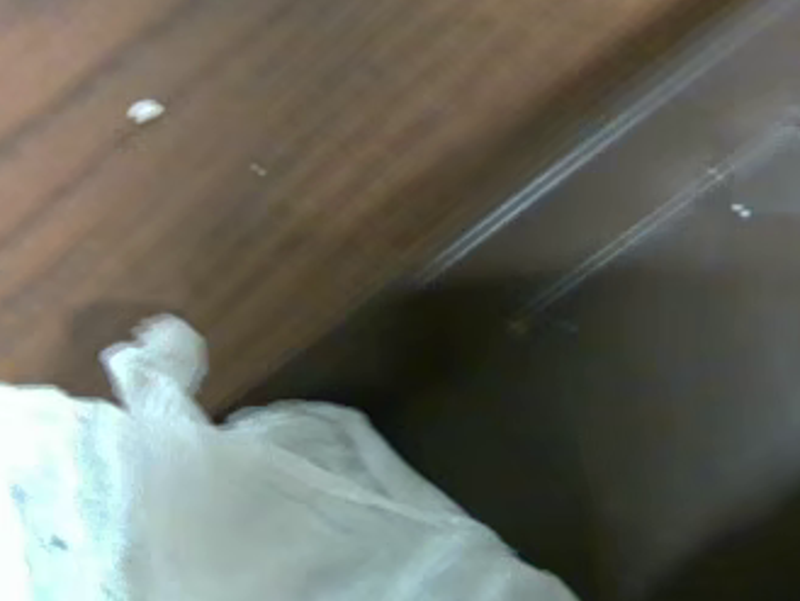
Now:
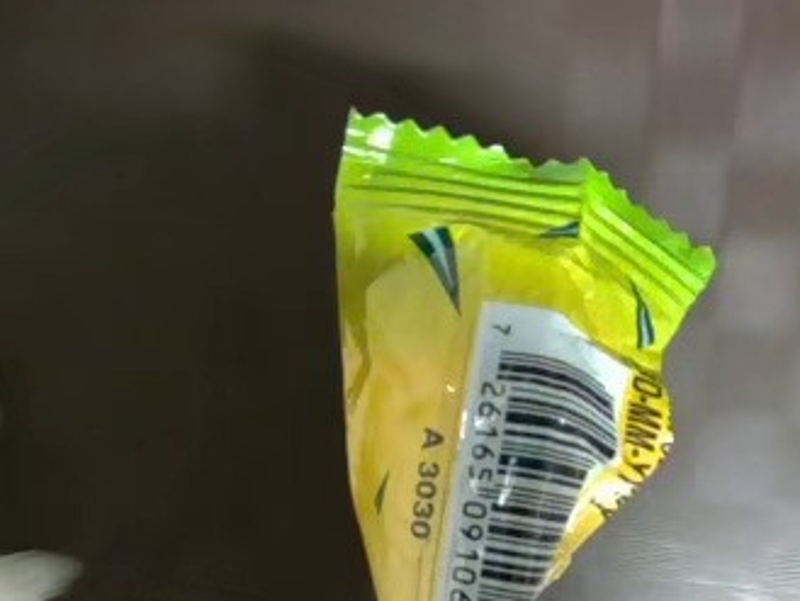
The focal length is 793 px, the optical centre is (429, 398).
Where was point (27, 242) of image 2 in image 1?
[664, 521]
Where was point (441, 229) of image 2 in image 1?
moved
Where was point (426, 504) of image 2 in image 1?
moved
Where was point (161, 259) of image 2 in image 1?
out of view
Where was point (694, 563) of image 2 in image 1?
out of view
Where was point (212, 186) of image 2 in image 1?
out of view
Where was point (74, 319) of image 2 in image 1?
out of view
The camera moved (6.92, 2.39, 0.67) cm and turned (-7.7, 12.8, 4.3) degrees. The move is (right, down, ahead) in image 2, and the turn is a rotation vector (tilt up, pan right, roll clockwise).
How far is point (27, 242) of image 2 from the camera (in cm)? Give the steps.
In image 1: (664, 521)
Lens distortion: small
Corrected for the turn = (664, 521) rotated by (7.7, -12.8, -4.3) degrees = (483, 400)
Disparity in x = 483 − 27 = 456 px
Pixels from centre = 483 − 429 = 54 px
Depth = (focal length × move right − pixels from centre × move ahead) / disparity = (793 × 6.92 − 54 × 0.67) / 456 = (5487.56 − 36.18) / 456 = 5451.38 / 456 = 12.0 cm
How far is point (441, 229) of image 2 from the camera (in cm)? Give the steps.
In image 1: it moved, so can't triangulate
Depth ≈ 8.5 cm
